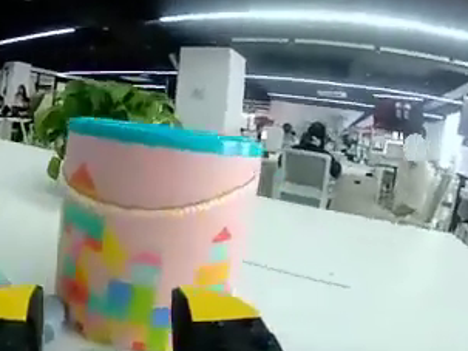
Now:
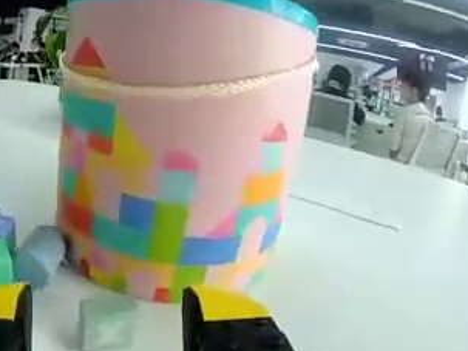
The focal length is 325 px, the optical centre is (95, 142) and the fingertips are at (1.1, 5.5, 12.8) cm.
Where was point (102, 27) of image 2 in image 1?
[94, 158]
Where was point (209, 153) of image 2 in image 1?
[169, 254]
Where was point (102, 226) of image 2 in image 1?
[95, 300]
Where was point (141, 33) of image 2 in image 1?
[123, 169]
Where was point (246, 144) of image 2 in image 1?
[198, 246]
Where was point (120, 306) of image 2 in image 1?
out of view
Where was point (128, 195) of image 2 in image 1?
[113, 280]
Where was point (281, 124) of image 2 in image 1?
[226, 229]
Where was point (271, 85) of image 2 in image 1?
[217, 205]
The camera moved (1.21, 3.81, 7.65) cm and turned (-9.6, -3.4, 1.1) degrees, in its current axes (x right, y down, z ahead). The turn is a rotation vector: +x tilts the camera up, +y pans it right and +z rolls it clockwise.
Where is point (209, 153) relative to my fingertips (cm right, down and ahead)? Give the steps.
Same point in image 1: (169, 254)
Lens distortion: too large to triangulate
Estimated depth ≈ 17.0 cm
Right of the camera ≈ 6.2 cm
Down from the camera ≈ 0.6 cm
Offset = (right, down, depth) − fingertips = (6.2, 0.6, 17.0) − (1.1, 5.5, 12.8) = (5.1, -4.9, 4.2) cm
Is that point where the fingertips would close? no
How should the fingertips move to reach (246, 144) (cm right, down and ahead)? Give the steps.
Same point in image 1: (198, 246)
Lens distortion: too large to triangulate
Estimated depth ≈ 16.7 cm
Right of the camera ≈ 8.4 cm
Down from the camera ≈ 0.1 cm
Offset = (right, down, depth) − fingertips = (8.4, 0.1, 16.7) − (1.1, 5.5, 12.8) = (7.3, -5.4, 3.9) cm
Is that point where the fingertips would close? no
